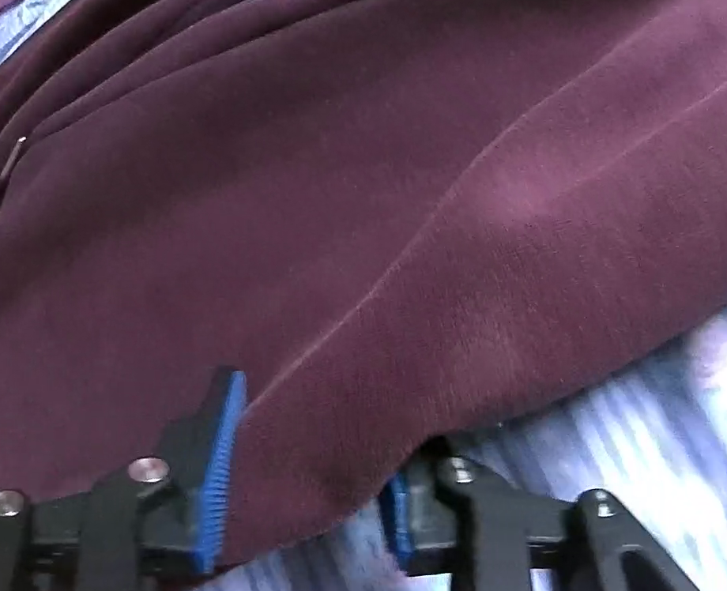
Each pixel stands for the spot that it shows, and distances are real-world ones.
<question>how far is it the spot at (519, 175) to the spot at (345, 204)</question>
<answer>about 5.5 cm</answer>
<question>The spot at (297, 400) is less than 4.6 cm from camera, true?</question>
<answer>no</answer>
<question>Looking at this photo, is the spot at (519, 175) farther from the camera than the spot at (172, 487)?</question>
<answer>yes</answer>
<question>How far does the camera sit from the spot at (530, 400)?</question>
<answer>about 9.3 cm</answer>
